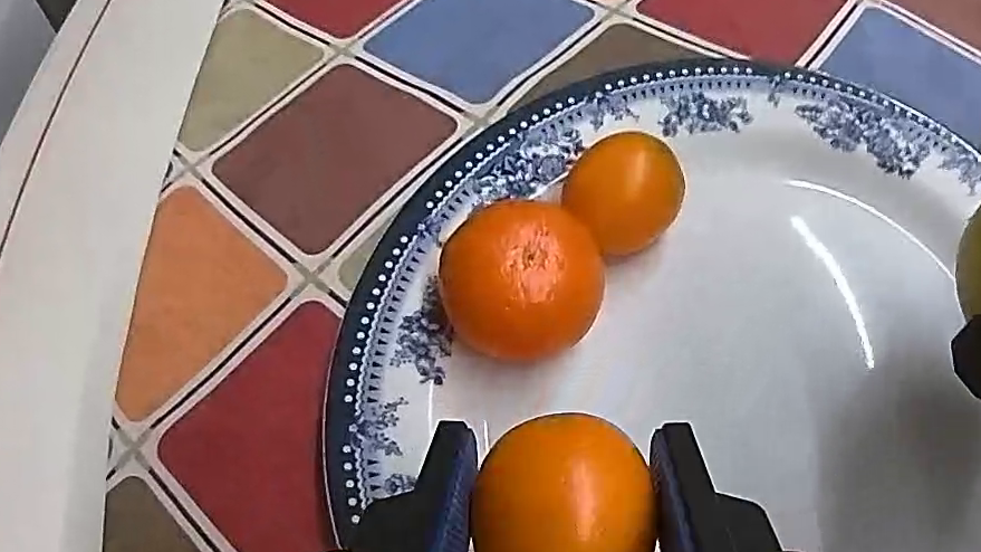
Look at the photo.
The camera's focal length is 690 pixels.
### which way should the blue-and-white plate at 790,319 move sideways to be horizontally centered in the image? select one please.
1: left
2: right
1

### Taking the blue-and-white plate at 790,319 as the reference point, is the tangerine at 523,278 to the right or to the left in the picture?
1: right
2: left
2

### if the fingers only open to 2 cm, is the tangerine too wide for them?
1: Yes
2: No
1

